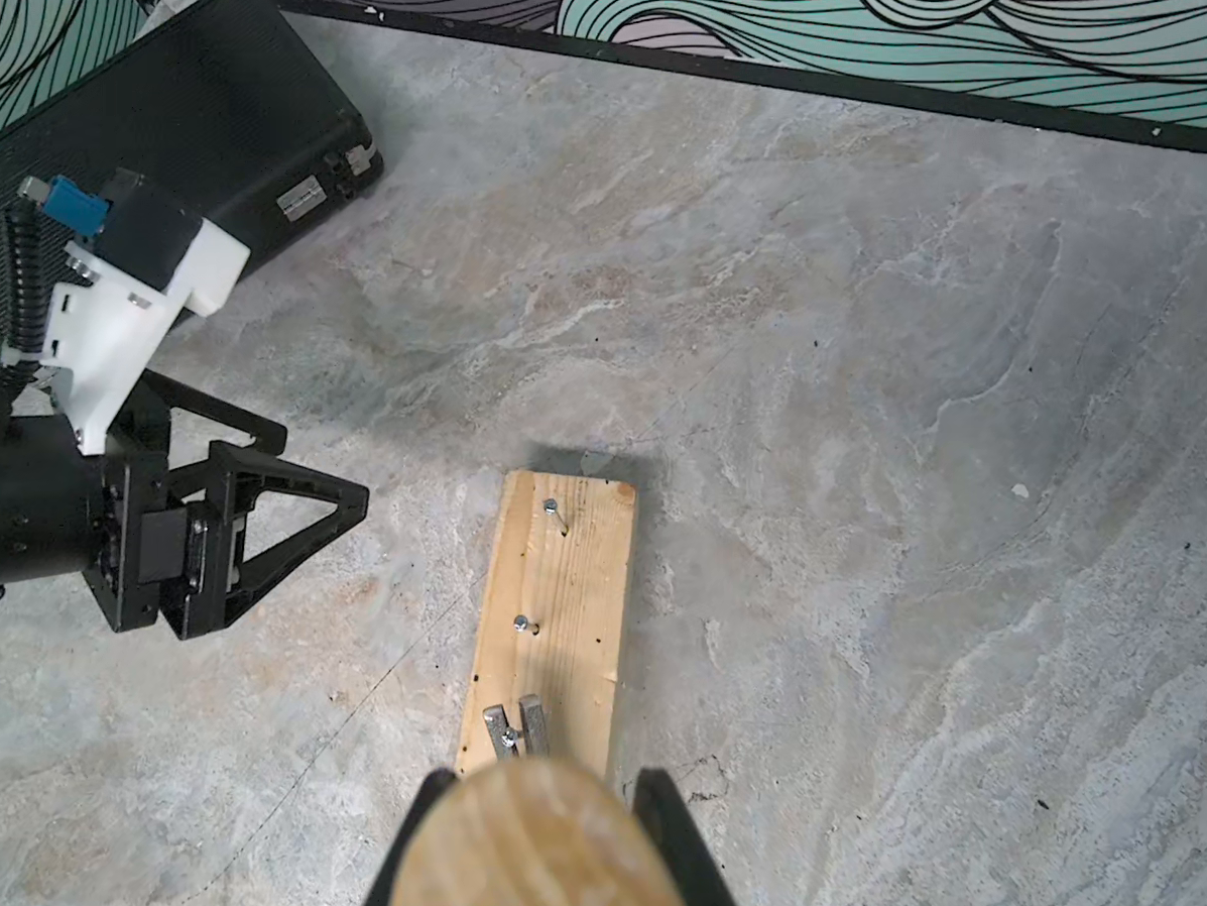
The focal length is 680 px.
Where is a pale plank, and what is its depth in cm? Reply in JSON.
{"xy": [571, 562], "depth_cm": 37.8}
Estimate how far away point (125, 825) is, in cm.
40.1
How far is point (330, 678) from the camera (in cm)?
41.3
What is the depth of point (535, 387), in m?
0.464
